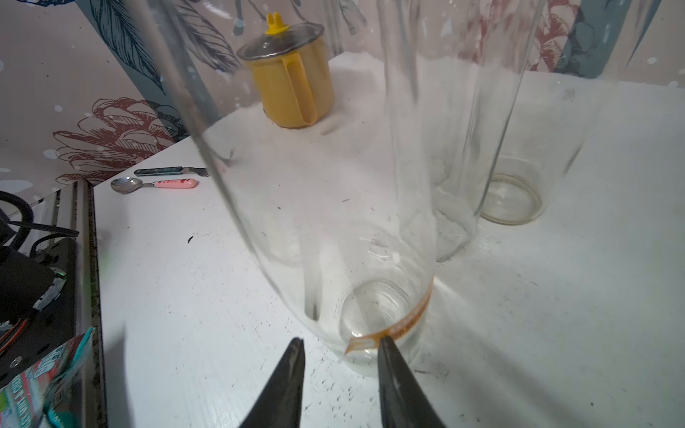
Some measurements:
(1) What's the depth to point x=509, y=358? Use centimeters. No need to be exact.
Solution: ~17cm
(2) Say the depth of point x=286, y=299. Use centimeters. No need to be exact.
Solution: ~24cm
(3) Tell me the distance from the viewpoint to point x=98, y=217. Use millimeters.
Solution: ~402mm
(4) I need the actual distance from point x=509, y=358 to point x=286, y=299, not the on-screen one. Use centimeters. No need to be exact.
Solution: ~19cm
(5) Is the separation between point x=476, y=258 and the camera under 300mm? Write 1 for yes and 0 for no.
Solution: 1
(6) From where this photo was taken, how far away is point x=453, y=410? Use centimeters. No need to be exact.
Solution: ~16cm
